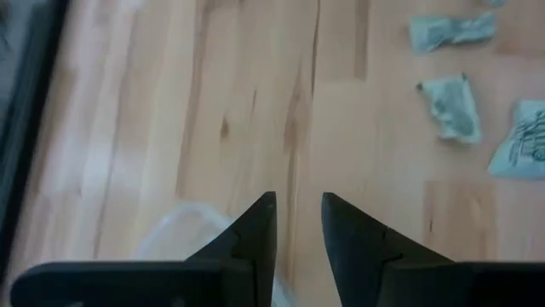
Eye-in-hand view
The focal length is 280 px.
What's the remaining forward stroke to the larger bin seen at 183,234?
120mm
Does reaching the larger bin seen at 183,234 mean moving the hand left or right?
Left
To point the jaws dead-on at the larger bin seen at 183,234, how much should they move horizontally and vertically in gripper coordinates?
96mm to the left, 102mm down
